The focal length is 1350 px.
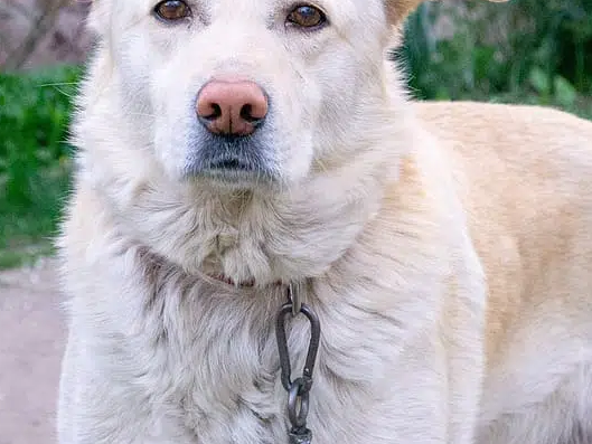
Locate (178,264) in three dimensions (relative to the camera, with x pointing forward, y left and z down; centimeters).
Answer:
(267, 23, 8)

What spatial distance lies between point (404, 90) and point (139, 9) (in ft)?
2.17

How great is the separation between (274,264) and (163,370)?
0.97 feet

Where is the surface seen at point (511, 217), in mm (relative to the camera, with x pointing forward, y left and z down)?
(3163, -510, -10)

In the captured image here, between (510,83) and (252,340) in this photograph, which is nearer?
(252,340)

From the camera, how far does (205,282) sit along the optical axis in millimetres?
2659

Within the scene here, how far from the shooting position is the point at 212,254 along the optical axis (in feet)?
8.73

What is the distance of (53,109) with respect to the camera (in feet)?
24.0

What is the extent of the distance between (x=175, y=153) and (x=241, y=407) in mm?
491

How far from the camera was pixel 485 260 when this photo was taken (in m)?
3.03

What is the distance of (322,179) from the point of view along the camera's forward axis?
2678mm

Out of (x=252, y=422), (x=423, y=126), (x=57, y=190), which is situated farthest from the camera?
(x=57, y=190)

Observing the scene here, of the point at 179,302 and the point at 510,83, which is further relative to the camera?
the point at 510,83

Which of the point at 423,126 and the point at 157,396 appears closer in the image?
the point at 157,396

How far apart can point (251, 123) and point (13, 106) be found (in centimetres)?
517

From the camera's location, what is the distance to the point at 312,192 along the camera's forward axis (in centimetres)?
267

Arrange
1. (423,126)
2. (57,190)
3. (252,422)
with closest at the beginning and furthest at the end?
(252,422), (423,126), (57,190)

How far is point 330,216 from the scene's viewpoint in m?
2.68

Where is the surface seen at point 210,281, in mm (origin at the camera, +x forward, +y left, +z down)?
(2645, 165, 115)

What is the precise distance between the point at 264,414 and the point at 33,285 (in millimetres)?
3761

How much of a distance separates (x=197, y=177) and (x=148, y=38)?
0.32m

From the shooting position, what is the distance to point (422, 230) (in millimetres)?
2745

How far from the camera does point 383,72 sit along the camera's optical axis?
2.80m
